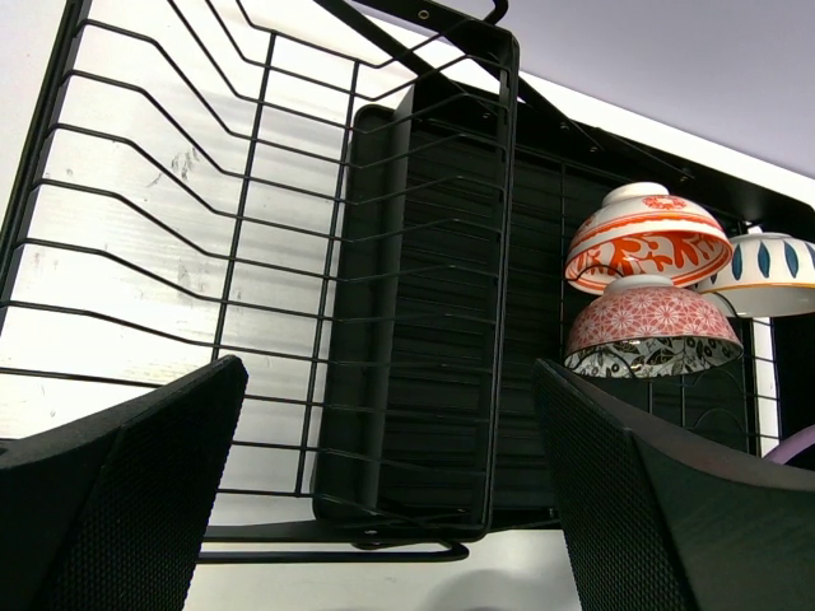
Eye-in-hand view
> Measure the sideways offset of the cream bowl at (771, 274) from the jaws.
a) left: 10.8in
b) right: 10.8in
b
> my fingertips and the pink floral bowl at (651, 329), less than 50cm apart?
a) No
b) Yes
b
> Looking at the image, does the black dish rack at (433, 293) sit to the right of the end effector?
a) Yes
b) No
a
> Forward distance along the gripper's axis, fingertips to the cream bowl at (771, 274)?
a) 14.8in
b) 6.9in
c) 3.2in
b
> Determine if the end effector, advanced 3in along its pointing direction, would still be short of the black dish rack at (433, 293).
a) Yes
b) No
a
